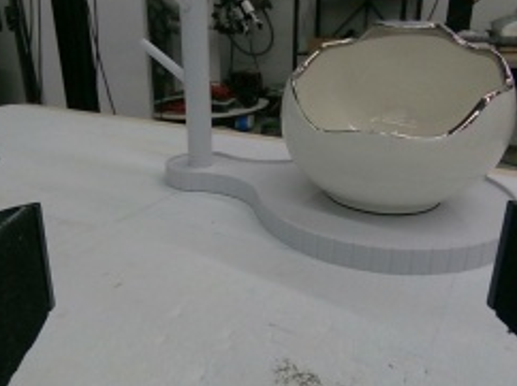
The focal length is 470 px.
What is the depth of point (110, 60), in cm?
247.0
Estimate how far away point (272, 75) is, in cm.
340.9
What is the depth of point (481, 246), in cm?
24.6
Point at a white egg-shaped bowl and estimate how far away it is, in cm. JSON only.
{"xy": [398, 116], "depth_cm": 31.6}
